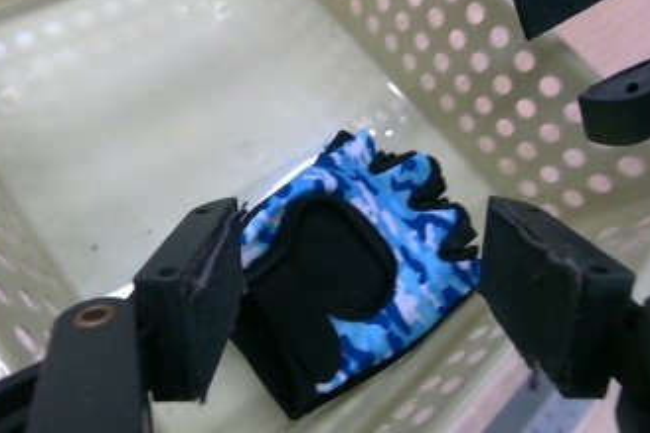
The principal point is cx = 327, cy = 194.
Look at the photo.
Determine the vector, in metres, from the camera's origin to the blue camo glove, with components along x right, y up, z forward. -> 0.014, -0.029, 0.174
